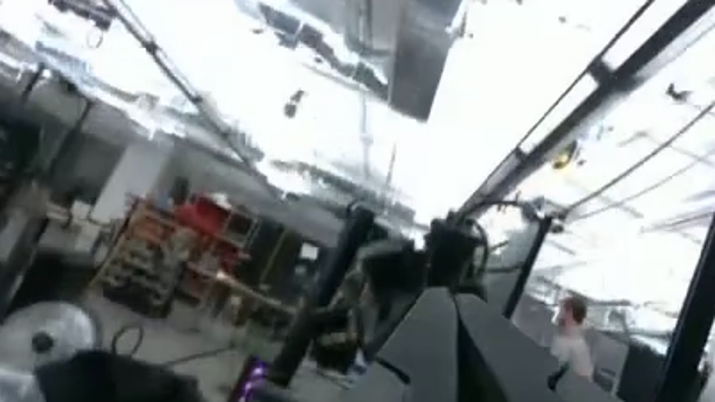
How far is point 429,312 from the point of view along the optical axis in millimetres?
93

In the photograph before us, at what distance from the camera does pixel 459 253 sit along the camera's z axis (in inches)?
20.07

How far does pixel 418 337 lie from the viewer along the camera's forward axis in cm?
8.4

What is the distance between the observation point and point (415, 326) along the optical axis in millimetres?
87

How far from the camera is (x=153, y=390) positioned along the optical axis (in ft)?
1.658

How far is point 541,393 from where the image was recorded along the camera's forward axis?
0.215ft

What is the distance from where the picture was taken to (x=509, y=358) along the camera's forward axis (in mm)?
76

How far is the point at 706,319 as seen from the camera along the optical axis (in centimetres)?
69.8
